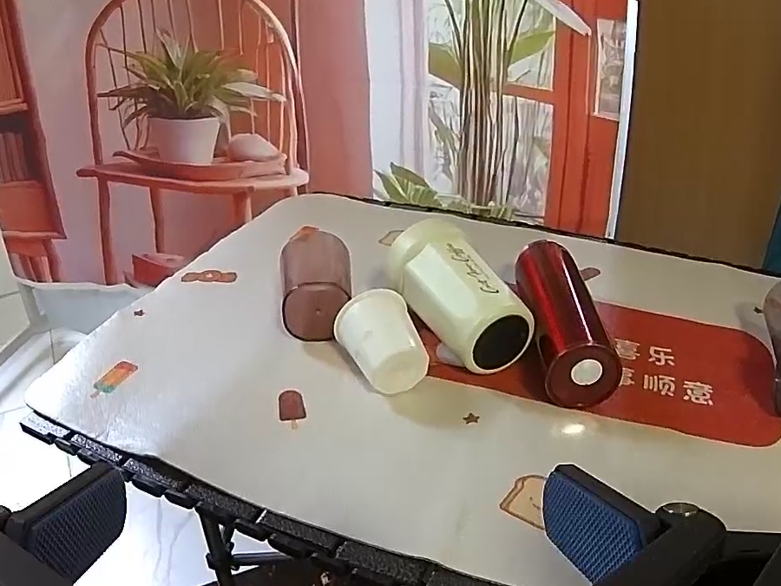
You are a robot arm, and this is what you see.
If a scanner read the photo column by column starting from the right, which would it reach first: the cream tumbler or the brown translucent cup seen at (314, 286)? Format: JSON

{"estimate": "the cream tumbler"}

The red metallic cup seen at (567, 322) would linger in the frame longest under a pan in which direction, left or right? Format: JSON

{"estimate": "right"}

Putting the cream tumbler and the brown translucent cup seen at (314, 286) in a lunchbox without changing their sideways order in the image, on which side does the cream tumbler end up: right or left? Format: JSON

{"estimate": "right"}

If this photo were flipped horizontally, which side of the red metallic cup seen at (567, 322) would the small white cup seen at (381, 340) appear on, left or right? Format: JSON

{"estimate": "right"}

